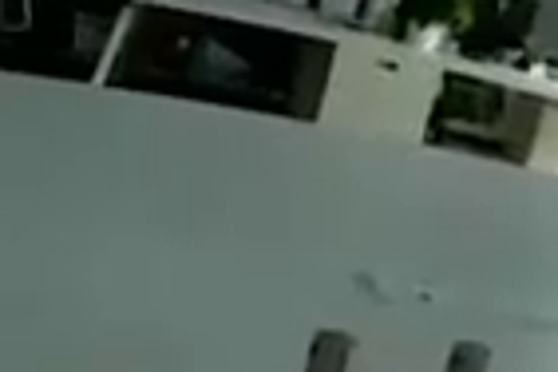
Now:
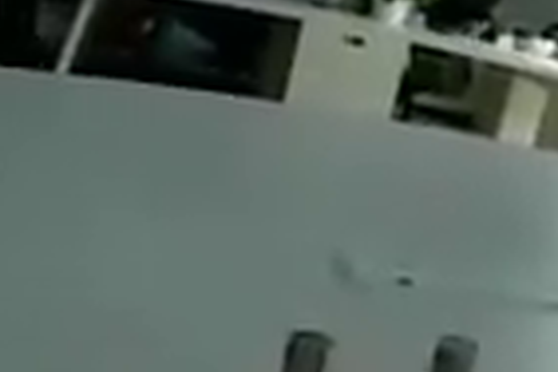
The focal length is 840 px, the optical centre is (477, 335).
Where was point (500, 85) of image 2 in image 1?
[531, 113]
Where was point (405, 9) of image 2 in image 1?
[439, 36]
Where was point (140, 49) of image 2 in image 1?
[175, 65]
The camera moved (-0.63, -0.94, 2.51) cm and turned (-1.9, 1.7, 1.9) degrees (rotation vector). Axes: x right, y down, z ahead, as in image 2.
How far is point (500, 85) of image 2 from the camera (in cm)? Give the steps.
Match in image 1: (531, 113)
Lens distortion: too large to triangulate
Depth ~ 413.0 cm
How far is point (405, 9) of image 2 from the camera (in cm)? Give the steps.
Match in image 1: (439, 36)
Lens distortion: too large to triangulate
Depth ~ 343.9 cm
